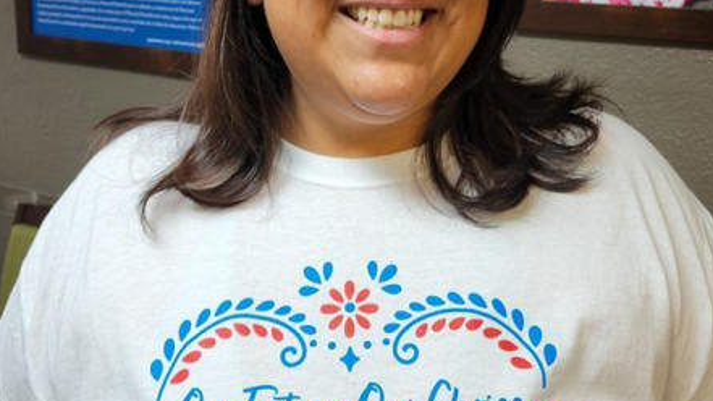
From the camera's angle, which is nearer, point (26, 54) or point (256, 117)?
point (256, 117)

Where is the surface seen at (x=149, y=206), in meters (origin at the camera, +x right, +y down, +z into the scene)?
(-0.13, 0.00, 0.67)

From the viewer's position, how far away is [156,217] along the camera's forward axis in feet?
2.19

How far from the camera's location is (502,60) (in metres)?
0.71

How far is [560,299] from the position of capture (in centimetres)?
62

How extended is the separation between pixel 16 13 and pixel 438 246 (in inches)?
16.0

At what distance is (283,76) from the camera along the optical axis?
0.69 m

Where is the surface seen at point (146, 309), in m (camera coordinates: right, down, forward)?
(-0.12, 0.06, 0.64)

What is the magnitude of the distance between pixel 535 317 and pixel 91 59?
1.34ft

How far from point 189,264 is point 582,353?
24 centimetres

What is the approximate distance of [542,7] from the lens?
29.5 inches

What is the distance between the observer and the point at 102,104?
83 centimetres

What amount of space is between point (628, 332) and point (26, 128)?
48 centimetres

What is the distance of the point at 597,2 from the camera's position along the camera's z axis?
74 cm

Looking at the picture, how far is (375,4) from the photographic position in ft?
2.01

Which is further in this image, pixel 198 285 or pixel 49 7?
pixel 49 7

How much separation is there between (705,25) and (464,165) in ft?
0.65

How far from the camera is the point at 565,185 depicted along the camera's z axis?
0.65m

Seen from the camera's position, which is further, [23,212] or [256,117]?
[23,212]

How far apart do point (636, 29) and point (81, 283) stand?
405mm

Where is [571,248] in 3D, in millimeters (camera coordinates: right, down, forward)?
(127, 28, 635)
